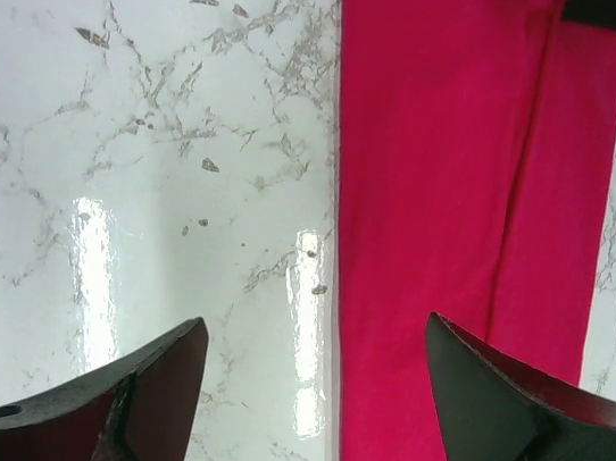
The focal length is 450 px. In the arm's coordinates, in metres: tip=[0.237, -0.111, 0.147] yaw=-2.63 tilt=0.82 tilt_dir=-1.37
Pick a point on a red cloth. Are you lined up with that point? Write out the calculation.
Red cloth: at (480, 103)
Where the gripper would land, going straight down: (248, 280)
Offset right in the picture: about 0.161 m
Offset up in the picture: about 0.117 m
Picture right, in the arm's axes = (cos(yaw), sin(yaw)) = (cos(-2.63), sin(-2.63)) = (-0.872, -0.490)
Picture up, in the arm's axes = (-sin(yaw), cos(yaw)) = (0.490, -0.872)
Move = offset right * picture right + offset up * picture up = 0.161 * (-0.872, -0.490) + 0.117 * (0.490, -0.872) = (-0.083, -0.181) m
Target = tip + move = (0.237, -0.111) + (-0.083, -0.181) = (0.154, -0.292) m
Distance to move = sqrt((-0.083)^2 + (-0.181)^2) = 0.199 m
Lined up (within 0.02 m)? 0.199 >= 0.02, so no
